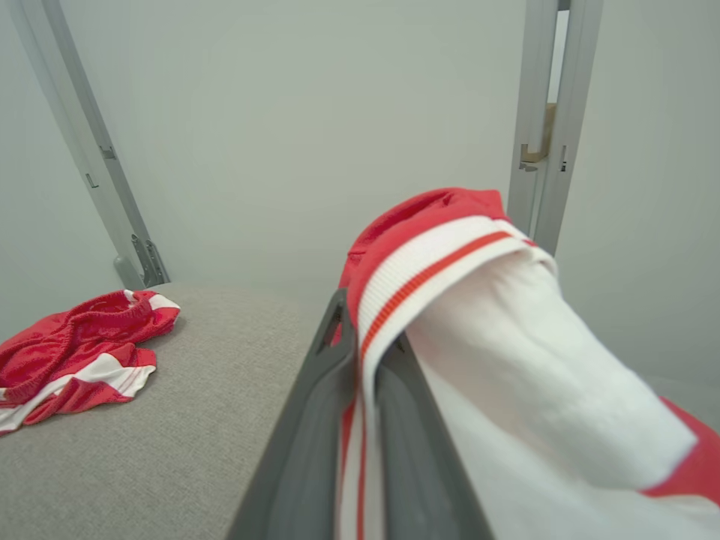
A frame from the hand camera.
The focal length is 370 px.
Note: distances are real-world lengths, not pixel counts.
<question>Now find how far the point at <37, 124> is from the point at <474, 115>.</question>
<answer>87.0 cm</answer>
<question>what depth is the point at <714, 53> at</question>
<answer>38.5 cm</answer>
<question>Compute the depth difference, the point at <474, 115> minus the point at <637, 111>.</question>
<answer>8.3 cm</answer>
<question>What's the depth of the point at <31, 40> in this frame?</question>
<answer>70.7 cm</answer>
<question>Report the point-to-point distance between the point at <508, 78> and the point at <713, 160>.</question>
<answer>25.7 cm</answer>
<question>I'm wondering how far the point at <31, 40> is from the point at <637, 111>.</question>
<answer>108.3 cm</answer>
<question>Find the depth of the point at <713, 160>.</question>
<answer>42.9 cm</answer>
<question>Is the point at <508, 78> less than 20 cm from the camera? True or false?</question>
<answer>false</answer>
